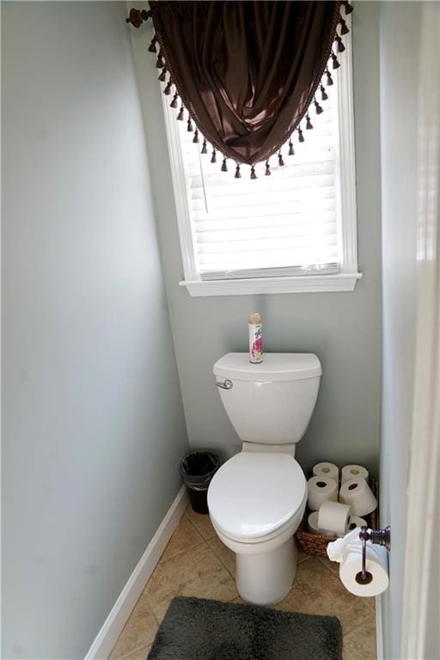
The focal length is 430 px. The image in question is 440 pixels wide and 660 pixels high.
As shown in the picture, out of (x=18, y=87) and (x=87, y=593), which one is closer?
(x=18, y=87)

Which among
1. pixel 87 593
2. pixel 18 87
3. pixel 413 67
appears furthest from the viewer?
pixel 87 593

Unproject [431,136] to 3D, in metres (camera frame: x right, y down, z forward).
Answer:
(0.20, -0.18, 0.40)

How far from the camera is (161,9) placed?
1562 millimetres

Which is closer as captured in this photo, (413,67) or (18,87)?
(413,67)

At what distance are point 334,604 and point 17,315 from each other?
1.50 m

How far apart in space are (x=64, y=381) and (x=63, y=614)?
0.68m

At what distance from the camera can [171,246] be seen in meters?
1.92

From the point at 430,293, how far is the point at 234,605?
1617 millimetres

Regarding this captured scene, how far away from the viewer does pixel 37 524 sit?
116cm

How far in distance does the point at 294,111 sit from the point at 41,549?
63.7 inches

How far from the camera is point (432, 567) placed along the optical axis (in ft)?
1.54

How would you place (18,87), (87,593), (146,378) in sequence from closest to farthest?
(18,87) → (87,593) → (146,378)

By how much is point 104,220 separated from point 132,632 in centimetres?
147

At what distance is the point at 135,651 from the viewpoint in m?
1.47

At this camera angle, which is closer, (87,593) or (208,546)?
(87,593)

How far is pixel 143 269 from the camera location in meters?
1.76

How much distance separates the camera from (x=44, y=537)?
1.18m

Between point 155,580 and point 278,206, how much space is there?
5.28 ft

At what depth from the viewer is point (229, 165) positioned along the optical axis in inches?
69.5

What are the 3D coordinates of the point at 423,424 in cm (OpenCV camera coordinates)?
(21, 10, 44)

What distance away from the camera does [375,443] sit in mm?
1955

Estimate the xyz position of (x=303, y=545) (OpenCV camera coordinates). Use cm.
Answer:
(35, 89, 177)
